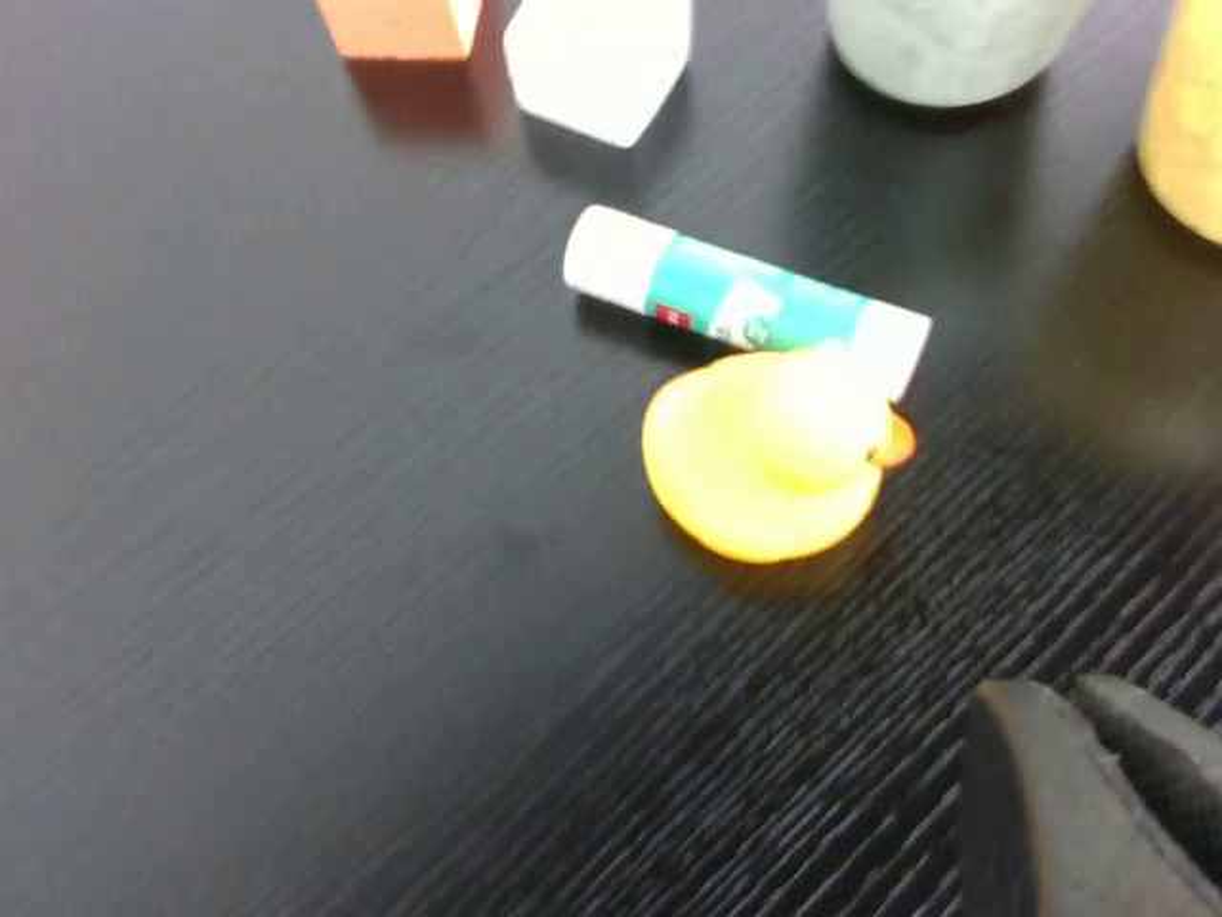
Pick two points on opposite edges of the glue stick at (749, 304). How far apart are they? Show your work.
Real span ≈ 7.9 cm
Opposite edges: (567, 242), (918, 362)
Span in the image = √((918 − 567)² + (362 − 242)²) = 371 px
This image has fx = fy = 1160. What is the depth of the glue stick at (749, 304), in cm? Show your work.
Distance from the camera = focal length × real span ÷ span in the image = 1160 × 7.9 ÷ 371 = 24.7 cm
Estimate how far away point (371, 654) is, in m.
0.236
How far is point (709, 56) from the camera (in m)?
0.300
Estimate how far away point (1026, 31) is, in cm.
25.5
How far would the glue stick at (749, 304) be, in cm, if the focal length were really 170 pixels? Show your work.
Distance from the camera = focal length × real span ÷ span in the image = 170 × 7.9 ÷ 371 = 3.6 cm
